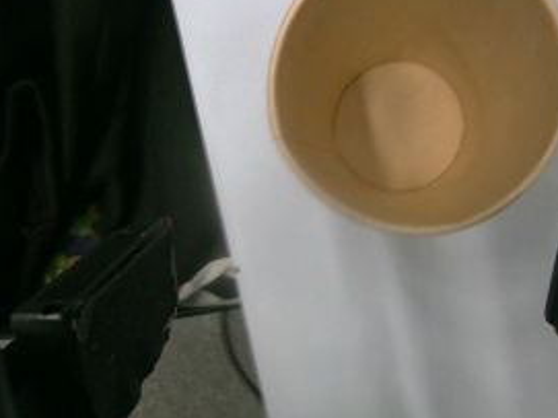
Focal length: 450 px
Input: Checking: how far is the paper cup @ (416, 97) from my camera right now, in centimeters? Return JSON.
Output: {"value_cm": 18.5}
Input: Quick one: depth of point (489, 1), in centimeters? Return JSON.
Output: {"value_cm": 12.0}
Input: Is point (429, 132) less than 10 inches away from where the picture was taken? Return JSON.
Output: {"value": true}
